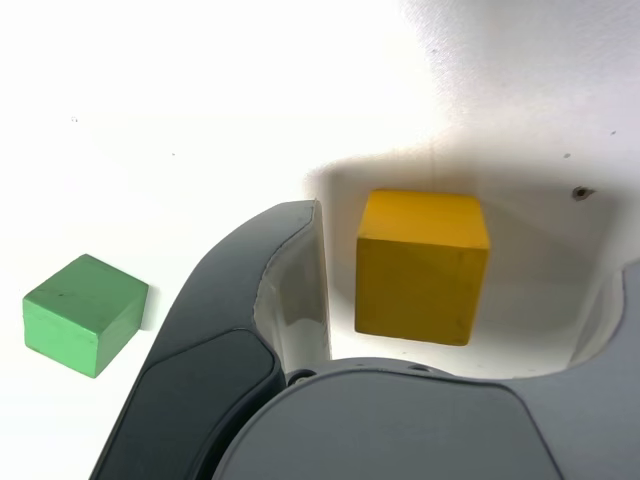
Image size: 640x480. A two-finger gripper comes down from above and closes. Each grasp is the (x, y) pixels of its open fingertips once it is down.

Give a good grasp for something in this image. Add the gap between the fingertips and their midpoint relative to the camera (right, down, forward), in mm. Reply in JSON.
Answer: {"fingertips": [[53, 239], [131, 359]], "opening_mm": 85, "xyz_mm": [-125, 36, 218]}

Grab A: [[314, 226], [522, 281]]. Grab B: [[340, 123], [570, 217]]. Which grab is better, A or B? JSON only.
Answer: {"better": "A", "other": "slips"}

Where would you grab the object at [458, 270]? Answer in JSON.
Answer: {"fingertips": [[340, 241], [502, 257]]}

